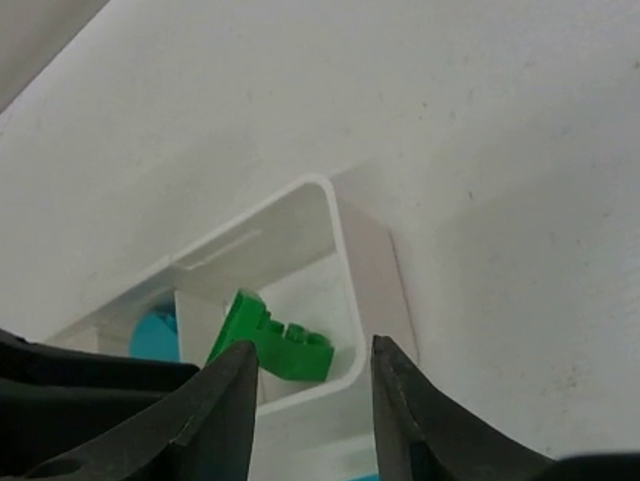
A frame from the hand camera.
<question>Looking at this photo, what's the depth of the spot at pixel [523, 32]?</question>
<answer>About 29.1 cm.</answer>
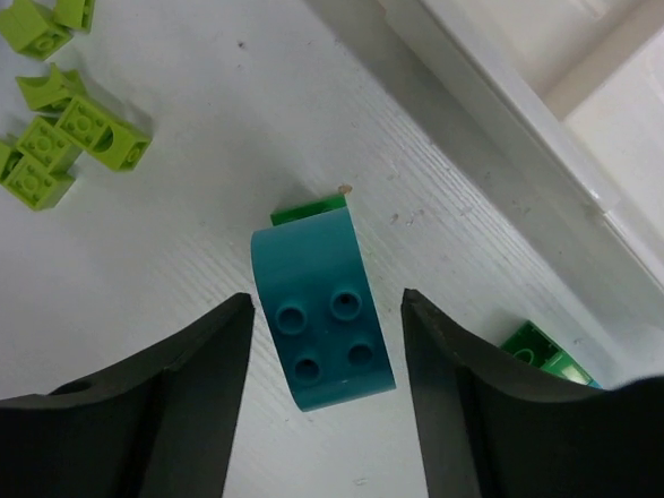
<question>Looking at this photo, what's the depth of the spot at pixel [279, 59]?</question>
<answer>About 17.7 cm.</answer>
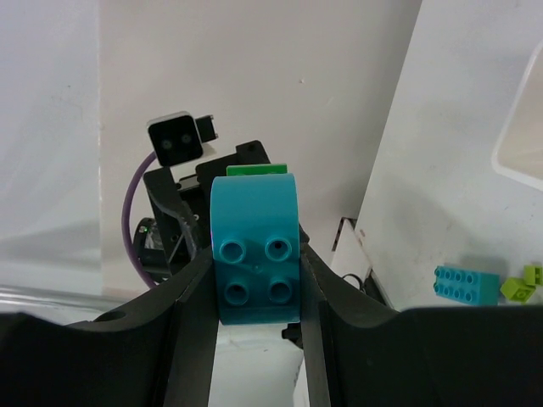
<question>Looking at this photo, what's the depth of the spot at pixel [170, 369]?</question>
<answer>About 6.9 cm.</answer>
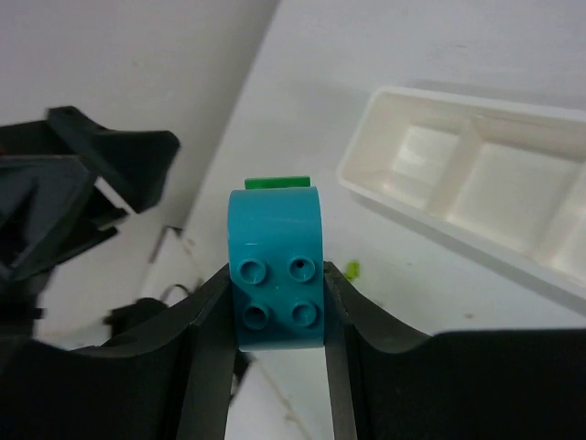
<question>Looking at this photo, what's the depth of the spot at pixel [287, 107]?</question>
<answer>About 53.9 cm.</answer>
